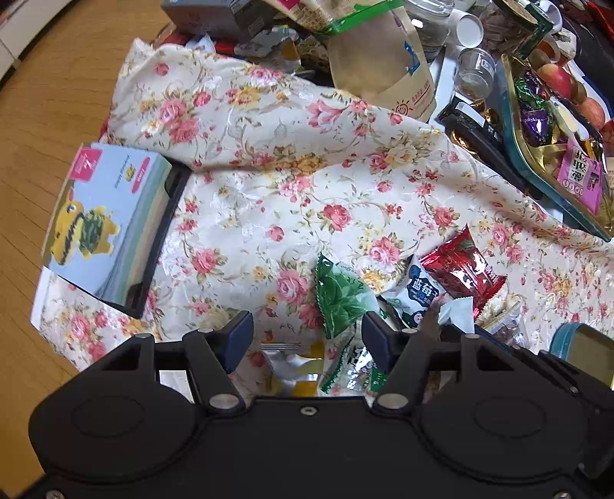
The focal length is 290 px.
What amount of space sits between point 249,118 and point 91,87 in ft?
2.866

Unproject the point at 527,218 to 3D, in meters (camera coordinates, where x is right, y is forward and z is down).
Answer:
(0.245, 0.252, -0.035)

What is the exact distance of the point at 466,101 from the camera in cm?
28.6

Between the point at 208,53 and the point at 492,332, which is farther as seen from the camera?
the point at 492,332

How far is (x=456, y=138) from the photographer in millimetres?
278

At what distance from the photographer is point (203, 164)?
23.4cm

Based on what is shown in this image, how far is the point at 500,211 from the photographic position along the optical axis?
0.274 meters

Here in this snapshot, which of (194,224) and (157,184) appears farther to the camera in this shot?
(194,224)

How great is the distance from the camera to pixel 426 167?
259 mm

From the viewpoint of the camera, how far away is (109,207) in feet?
0.677

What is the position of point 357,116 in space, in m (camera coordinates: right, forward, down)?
(0.039, 0.213, -0.109)

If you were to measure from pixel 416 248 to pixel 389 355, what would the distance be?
0.186 meters

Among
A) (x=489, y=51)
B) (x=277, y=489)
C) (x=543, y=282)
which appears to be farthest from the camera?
(x=489, y=51)

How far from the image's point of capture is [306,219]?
26.1 centimetres

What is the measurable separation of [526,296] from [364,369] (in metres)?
0.223

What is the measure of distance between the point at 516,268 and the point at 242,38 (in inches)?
15.77

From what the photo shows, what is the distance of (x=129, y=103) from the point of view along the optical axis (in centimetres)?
20.6
